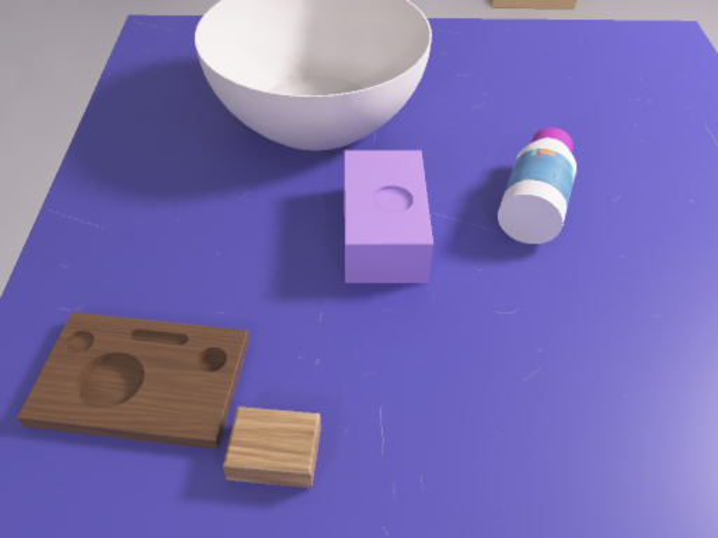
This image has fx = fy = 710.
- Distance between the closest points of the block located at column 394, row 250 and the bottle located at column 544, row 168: 4.8 centimeters
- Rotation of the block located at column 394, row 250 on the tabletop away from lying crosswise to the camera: 89°
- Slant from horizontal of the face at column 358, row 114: 75°
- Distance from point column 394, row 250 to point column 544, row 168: 12.0 centimeters
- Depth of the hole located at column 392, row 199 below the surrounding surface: 0.3 centimeters
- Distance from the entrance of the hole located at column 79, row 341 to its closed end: 0.4 centimeters
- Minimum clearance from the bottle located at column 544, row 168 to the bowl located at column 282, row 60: 8.9 centimeters
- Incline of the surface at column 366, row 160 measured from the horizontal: 0°
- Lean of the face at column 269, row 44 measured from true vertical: 33°
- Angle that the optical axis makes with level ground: 47°
